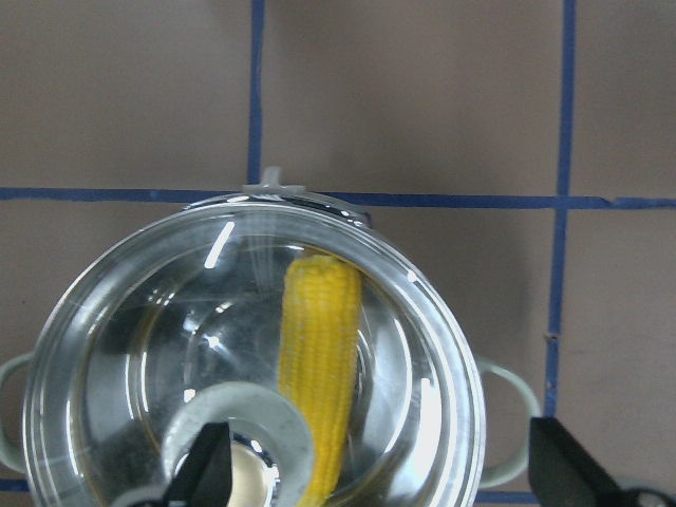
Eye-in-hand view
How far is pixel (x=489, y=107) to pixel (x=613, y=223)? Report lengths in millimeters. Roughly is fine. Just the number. 133
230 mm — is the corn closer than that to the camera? No
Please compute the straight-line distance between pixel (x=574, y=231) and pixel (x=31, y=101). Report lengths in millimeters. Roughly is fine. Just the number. 440
